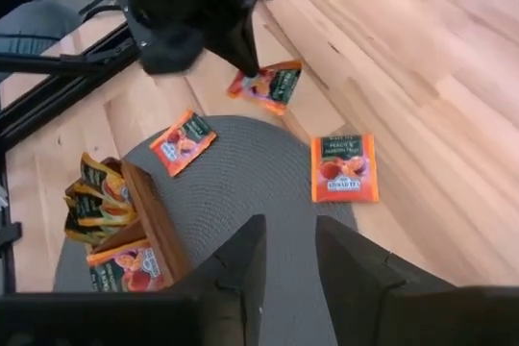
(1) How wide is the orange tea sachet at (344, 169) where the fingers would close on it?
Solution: about 6.4 centimetres
